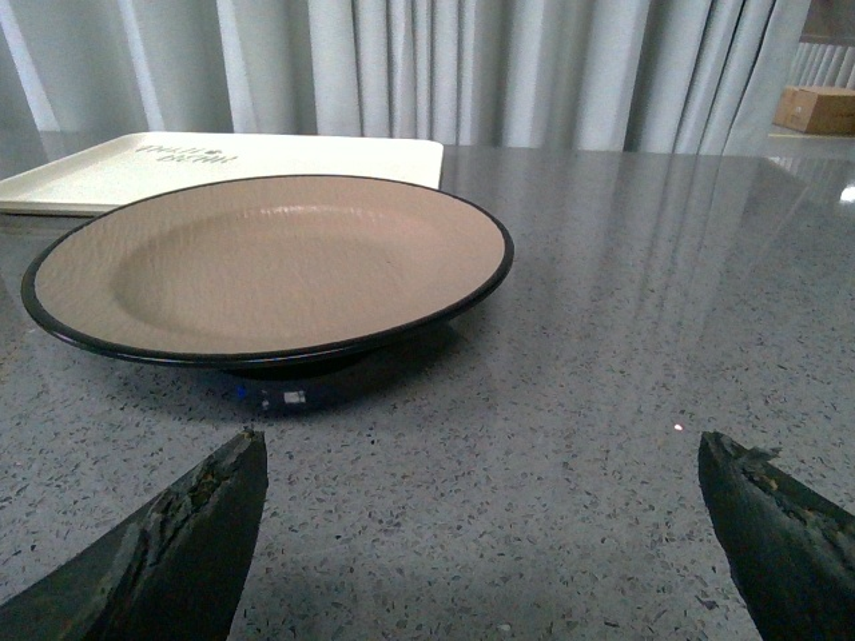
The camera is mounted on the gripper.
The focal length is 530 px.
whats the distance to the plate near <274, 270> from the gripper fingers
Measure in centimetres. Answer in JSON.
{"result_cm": 23}
